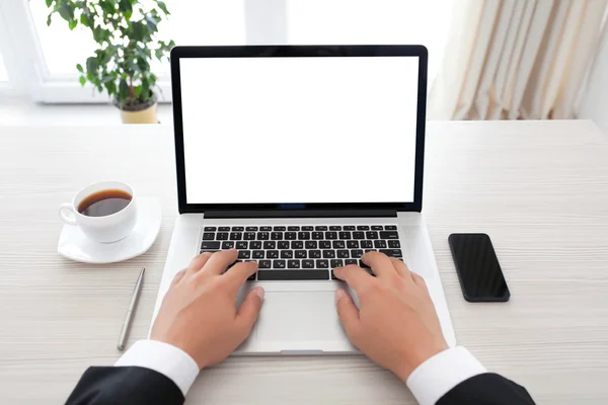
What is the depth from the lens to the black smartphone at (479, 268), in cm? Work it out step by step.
Opposite edges: (469, 233), (489, 302)
True size parallel to the image plane ≈ 11.1 cm
Apparent size = √((489 - 469)² + (302 - 233)²) = 72 px
Focal length ≈ 520 px
Distance from the camera = focal length × true size / apparent size = 520 × 11.1 / 72 = 80.2 cm
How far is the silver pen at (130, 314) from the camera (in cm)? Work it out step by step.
Opposite edges: (143, 267), (119, 352)
True size parallel to the image plane ≈ 12.3 cm
Apparent size = √((143 - 119)² + (352 - 267)²) = 88 px
Distance from the camera = focal length × true size / apparent size = 520 × 12.3 / 88 = 72.7 cm
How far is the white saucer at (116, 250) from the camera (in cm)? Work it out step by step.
Opposite edges: (57, 253), (162, 215)
True size parallel to the image plane ≈ 17.7 cm
Apparent size = √((162 - 57)² + (253 - 215)²) = 112 px
Distance from the camera = focal length × true size / apparent size = 520 × 17.7 / 112 = 82.2 cm
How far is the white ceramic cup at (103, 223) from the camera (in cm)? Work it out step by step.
Opposite edges: (59, 212), (136, 212)
True size parallel to the image plane ≈ 12.0 cm
Apparent size = 136 - 59 = 77 px
Distance from the camera = focal length × true size / apparent size = 520 × 12.0 / 77 = 81.0 cm
